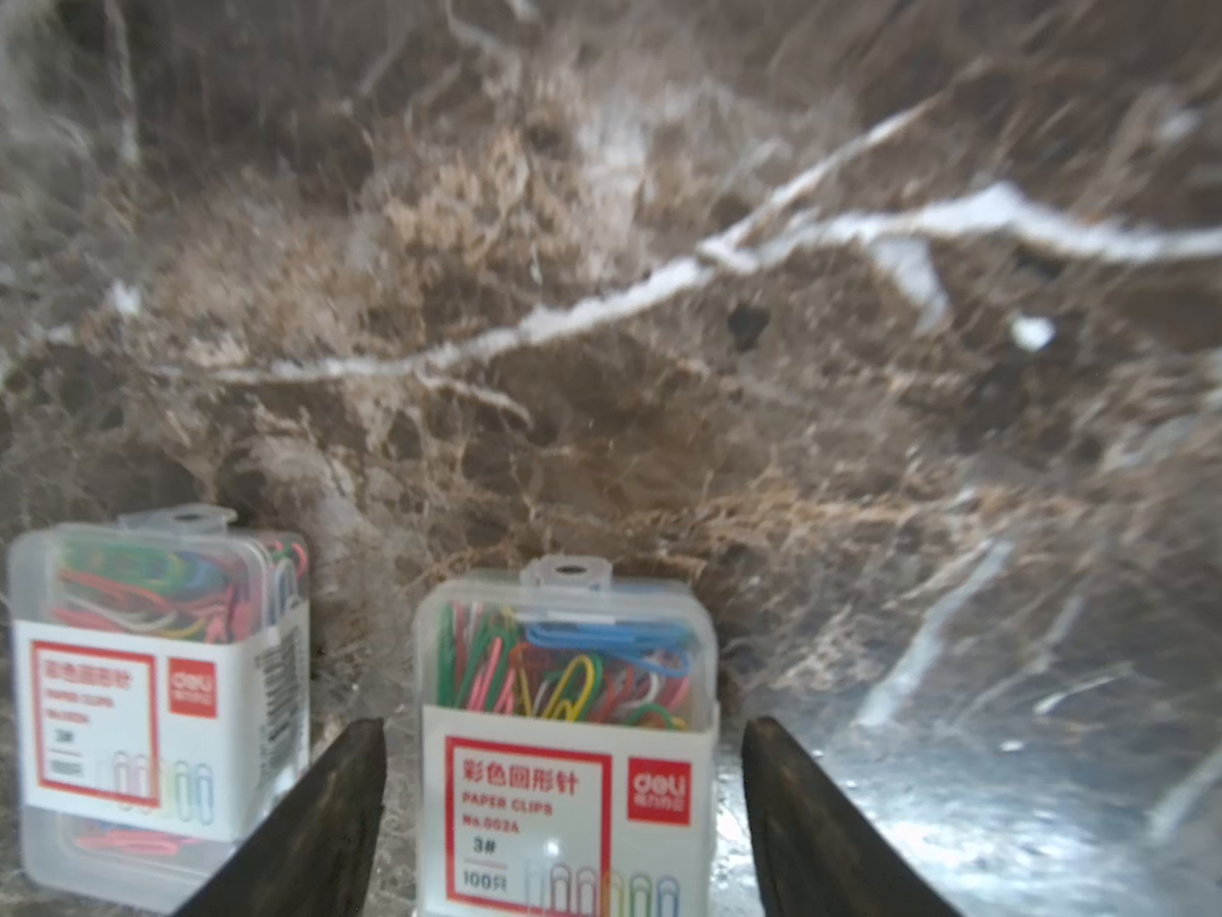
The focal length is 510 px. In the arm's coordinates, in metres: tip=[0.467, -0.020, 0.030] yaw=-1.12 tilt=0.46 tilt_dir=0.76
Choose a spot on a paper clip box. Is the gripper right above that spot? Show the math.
Paper clip box: pixel (568, 793)
Where the gripper would land: (562, 748)
Offset right in the image ≈ 0.003 m
Offset up in the image ≈ -0.001 m
Image right, in the arm's axes = (cos(yaw), sin(yaw)) = (cos(-1.12), sin(-1.12)) = (0.436, -0.900)
Image up, in the arm's axes = (-sin(yaw), cos(yaw)) = (0.900, 0.436)
Move = offset right * image right + offset up * image up = 0.003 * (0.436, -0.900) + (-0.001) * (0.900, 0.436) = (0.000, -0.003) m
Target = tip + move = (0.467, -0.020) + (0.000, -0.003) = (0.467, -0.023) m
Length of the move = sqrt(0.000^2 + (-0.003)^2) = 0.003 m
Lined up (within 0.02 m)? 0.003 < 0.02, so yes
